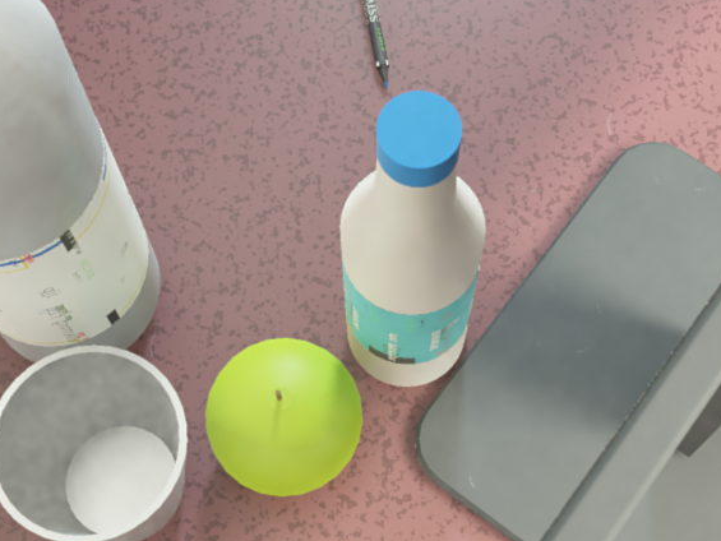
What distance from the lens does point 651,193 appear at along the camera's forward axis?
70.1 cm

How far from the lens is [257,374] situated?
2.009ft

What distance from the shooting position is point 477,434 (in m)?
0.658

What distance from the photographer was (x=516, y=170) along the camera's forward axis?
0.717m

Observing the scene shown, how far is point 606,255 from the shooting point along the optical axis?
0.689 m

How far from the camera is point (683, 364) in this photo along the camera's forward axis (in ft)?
0.690

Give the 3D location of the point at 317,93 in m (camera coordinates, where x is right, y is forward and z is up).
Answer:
(-0.024, 0.734, 0.096)

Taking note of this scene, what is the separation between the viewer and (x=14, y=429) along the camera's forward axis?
0.599 m

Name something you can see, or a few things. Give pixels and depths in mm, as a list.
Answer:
- bottle (411,245): 523 mm
- cup (89,447): 664 mm

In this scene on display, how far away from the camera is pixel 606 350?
0.672 m
